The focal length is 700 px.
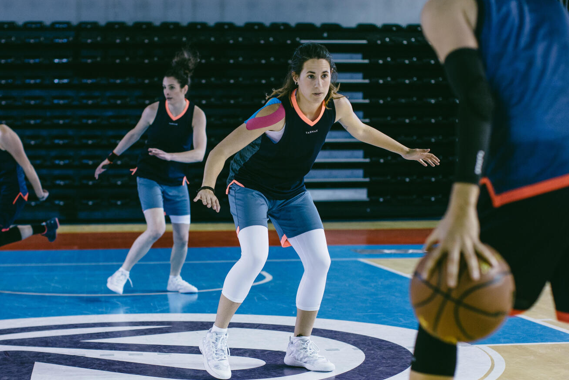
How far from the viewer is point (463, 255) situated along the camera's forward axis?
5.33 ft

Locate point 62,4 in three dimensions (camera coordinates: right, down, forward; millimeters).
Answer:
(-4055, -3373, 12780)

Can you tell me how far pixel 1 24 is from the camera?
39.9 feet

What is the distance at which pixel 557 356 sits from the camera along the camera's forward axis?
3.68m

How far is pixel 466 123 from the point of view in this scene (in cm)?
164

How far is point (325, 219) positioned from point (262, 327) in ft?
28.4

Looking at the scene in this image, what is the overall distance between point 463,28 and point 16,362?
109 inches

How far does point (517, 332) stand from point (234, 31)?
9.62 meters

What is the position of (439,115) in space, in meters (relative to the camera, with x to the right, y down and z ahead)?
(2.95, -1.42, 13.70)

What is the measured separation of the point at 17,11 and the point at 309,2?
5400 mm

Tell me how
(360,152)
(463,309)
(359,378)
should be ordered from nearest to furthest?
1. (463,309)
2. (359,378)
3. (360,152)

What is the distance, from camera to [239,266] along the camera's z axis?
336 cm

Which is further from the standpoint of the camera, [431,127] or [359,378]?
[431,127]

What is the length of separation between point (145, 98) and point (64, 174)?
6.58ft

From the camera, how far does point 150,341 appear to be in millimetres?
3941

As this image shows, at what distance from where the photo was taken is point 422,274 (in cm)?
167

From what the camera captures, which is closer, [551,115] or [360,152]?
[551,115]

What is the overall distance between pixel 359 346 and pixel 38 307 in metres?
2.42

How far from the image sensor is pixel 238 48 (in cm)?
1308

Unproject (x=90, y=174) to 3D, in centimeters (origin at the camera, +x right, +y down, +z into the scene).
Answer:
(-346, -29, 1244)

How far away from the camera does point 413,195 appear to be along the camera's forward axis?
533 inches

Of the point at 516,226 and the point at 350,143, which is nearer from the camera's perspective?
the point at 516,226

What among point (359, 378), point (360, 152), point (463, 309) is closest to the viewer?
point (463, 309)
